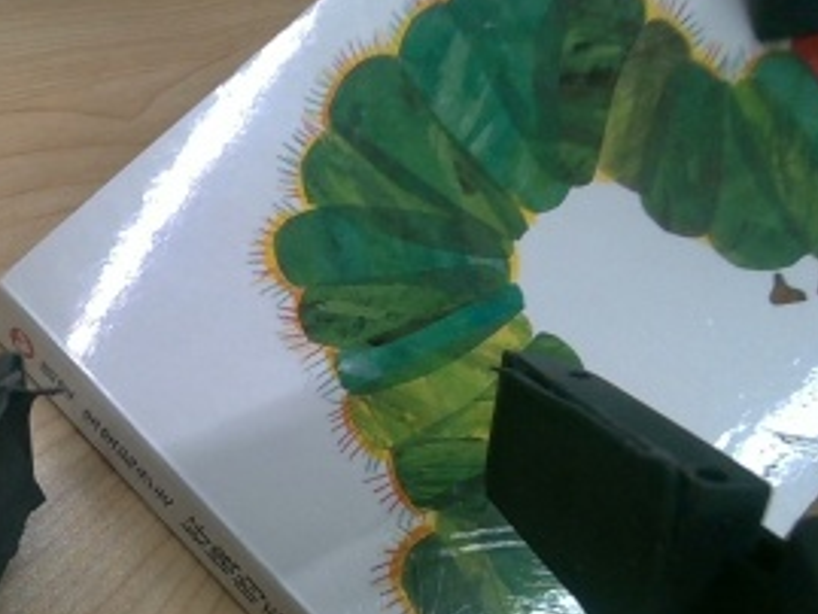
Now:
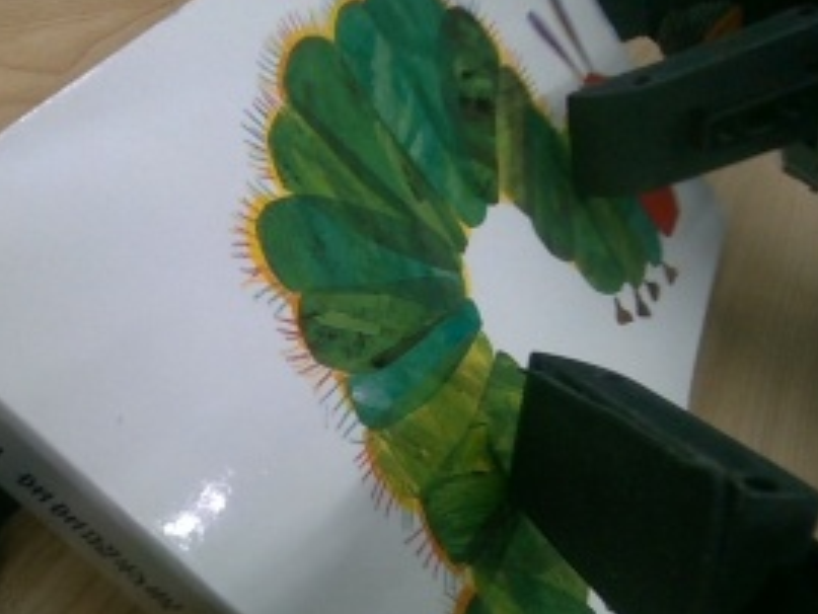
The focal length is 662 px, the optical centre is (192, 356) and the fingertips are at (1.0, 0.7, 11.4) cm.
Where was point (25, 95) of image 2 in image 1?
[100, 138]
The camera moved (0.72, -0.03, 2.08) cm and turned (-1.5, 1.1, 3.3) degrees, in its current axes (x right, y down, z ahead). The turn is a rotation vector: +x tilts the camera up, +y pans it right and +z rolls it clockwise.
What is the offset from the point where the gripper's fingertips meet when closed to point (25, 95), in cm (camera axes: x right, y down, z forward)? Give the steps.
In image 1: (100, 138)
Lens distortion: small
Without the rotation = (100, 138) rotated by (1.5, -1.1, -3.3) degrees = (73, 124)
Shift in x = 73 - 25 = 48 px
Pixels from centre = 73 - 192 = -119 px
Depth = (focal length · move right - pixels from centre · move ahead) / shift = (662 · 0.72 - (-119) · 2.08) / 48 = (476.64 - (-247.52)) / 48 = 724.16 / 48 = 15.1 cm
Right of the camera = (x - centre x) · depth / focal length = (25 - 192) · 15.1 / 662 = -3.8 cm
Down from the camera = (y - centre y) · depth / focal length = (95 - 356) · 15.1 / 662 = -6.0 cm
Offset = (right, down, depth) - fingertips = (-3.8, -6.0, 15.1) - (1.0, 0.7, 11.4) = (-4.8, -6.7, 3.7) cm
Would closing now pinch that exact spot? no
